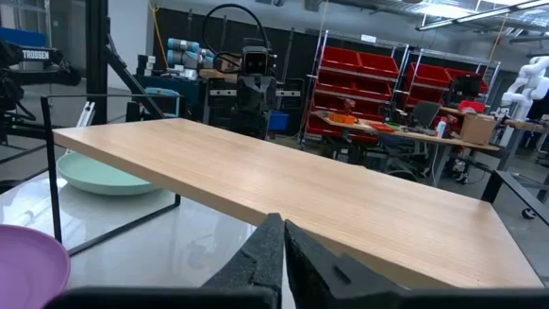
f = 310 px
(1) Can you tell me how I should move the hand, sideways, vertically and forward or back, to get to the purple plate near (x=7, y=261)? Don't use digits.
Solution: left twenty-six centimetres; down fourteen centimetres; forward sixteen centimetres
